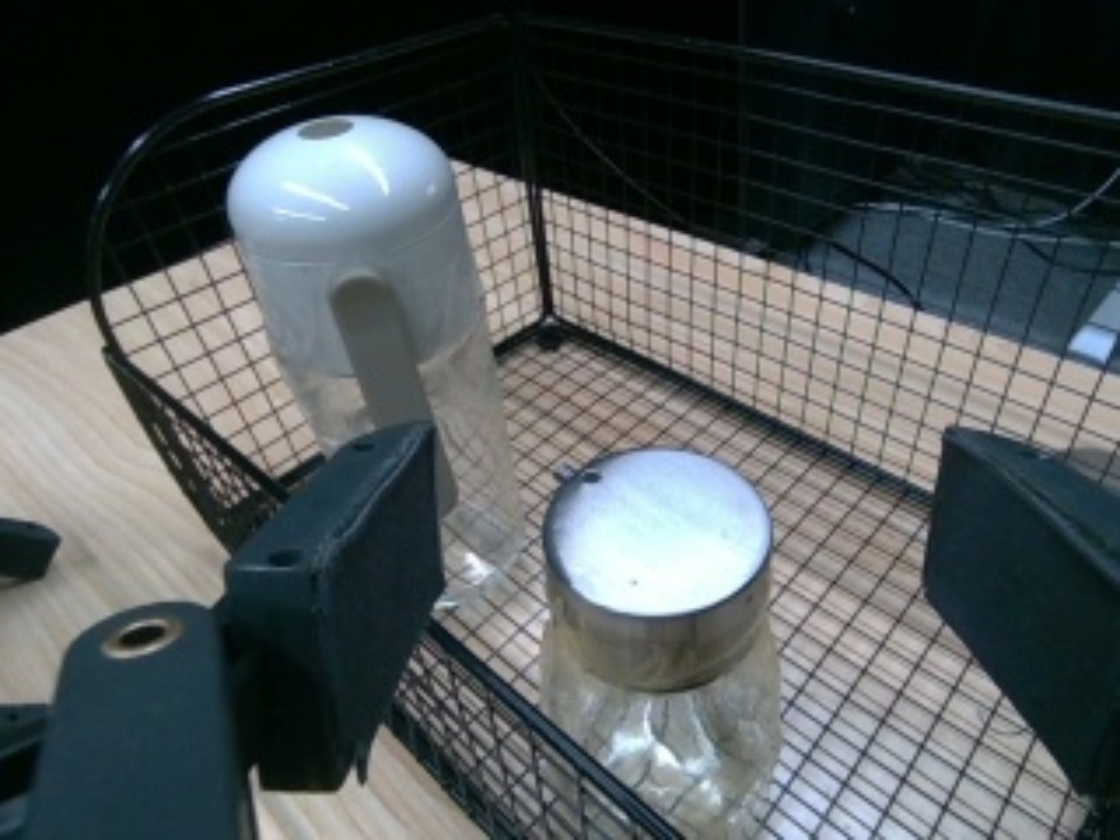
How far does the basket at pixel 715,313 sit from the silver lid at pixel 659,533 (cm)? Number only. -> 28.7
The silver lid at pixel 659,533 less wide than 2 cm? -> no
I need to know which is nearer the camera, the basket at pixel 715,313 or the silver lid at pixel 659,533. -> silver lid
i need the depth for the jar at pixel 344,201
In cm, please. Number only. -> 18.0
